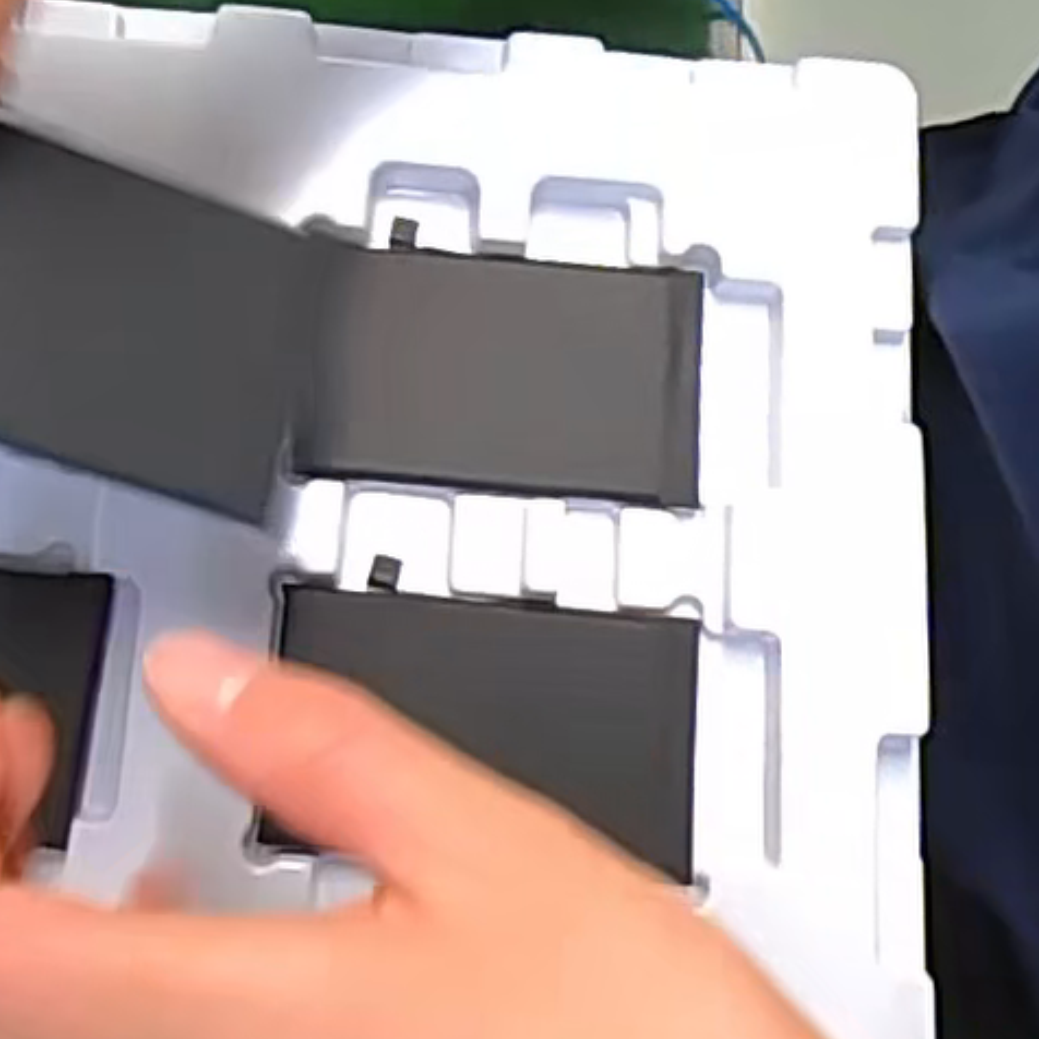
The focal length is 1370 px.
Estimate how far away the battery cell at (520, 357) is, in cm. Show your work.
Endpoints: (311, 357), (698, 392)
Actual span ~ 7.8 cm
Apparent span = sqrt((698 - 311)**2 + (392 - 357)**2) = 389 px
Depth = focal length * actual span / apparent span = 1370 * 7.8 / 389 = 27.5 cm
